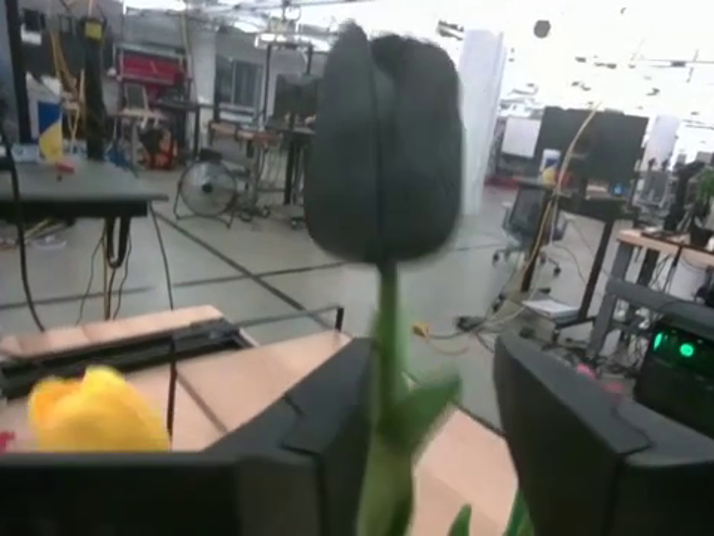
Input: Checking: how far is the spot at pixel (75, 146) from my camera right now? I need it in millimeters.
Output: around 1492 millimeters
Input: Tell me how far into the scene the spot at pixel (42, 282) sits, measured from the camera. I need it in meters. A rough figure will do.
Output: around 2.96 meters
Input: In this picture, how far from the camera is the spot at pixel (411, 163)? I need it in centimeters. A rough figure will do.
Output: around 10 centimeters
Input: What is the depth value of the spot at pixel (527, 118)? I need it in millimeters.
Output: around 4624 millimeters
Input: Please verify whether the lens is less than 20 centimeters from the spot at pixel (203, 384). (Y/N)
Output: N
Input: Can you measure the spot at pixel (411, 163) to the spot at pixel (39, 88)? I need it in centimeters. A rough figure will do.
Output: around 145 centimeters
